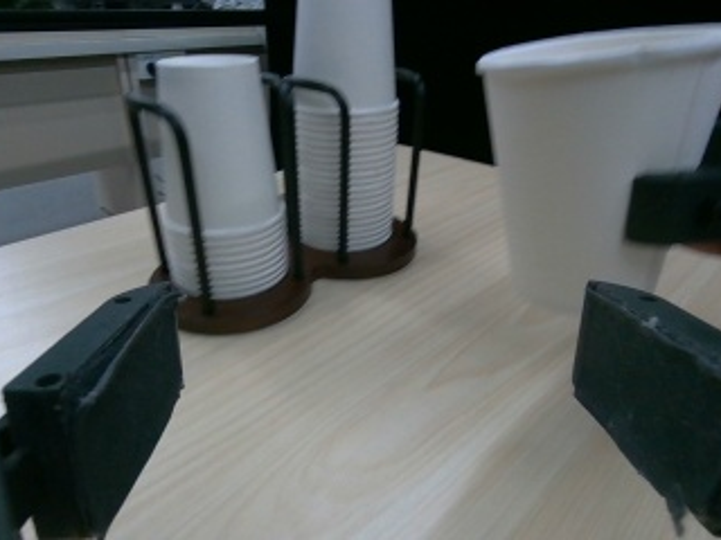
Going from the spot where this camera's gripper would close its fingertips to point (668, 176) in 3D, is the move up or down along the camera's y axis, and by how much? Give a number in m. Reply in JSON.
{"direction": "up", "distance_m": 0.036}

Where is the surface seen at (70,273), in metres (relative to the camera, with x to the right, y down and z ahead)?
(-0.209, 0.002, 0.342)

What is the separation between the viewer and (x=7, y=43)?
46.17 inches

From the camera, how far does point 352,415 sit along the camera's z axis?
23.1cm

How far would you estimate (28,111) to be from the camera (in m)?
1.291

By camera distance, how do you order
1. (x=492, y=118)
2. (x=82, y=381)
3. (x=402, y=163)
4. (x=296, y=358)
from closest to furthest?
(x=82, y=381)
(x=492, y=118)
(x=296, y=358)
(x=402, y=163)

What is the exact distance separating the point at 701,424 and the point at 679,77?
4.58 inches

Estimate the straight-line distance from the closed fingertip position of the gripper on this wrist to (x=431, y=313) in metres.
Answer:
0.198

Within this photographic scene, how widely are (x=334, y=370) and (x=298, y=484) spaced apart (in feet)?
0.234

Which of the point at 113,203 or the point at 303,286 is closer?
the point at 303,286

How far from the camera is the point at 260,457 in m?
0.207

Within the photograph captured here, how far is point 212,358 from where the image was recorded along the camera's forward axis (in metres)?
0.264

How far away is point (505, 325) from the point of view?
29.9 centimetres

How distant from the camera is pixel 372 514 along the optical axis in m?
0.186

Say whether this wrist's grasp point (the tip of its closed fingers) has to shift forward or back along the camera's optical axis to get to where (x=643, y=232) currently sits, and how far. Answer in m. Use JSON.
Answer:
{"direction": "forward", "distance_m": 0.048}

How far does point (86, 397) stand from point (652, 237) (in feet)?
0.541

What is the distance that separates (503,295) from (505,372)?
0.260 ft

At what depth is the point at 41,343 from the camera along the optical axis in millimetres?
272

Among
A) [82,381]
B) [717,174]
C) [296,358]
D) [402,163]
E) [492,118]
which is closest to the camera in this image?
[82,381]

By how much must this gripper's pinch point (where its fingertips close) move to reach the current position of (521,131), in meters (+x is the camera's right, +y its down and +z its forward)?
(0.049, -0.054, 0.052)

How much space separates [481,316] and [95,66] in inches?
57.93

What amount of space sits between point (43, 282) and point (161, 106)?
7.27 inches

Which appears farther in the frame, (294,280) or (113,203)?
(113,203)

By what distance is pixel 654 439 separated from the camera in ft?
0.242

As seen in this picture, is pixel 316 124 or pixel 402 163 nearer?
pixel 316 124

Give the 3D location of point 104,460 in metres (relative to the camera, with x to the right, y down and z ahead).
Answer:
(-0.035, 0.026, 0.065)

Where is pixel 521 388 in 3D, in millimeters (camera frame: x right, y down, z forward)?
(81, 60, 251)
